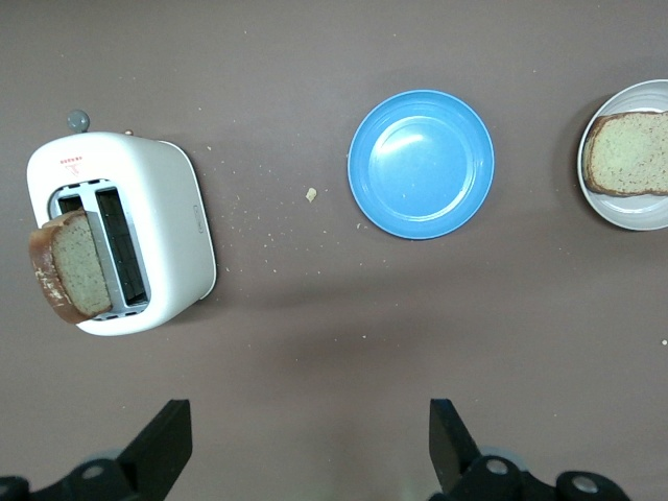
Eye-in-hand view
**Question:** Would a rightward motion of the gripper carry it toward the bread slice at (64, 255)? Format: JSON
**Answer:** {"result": false}

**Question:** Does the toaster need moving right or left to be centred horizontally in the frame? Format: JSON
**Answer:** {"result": "right"}

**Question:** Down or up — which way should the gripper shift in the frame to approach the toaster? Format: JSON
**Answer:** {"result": "up"}

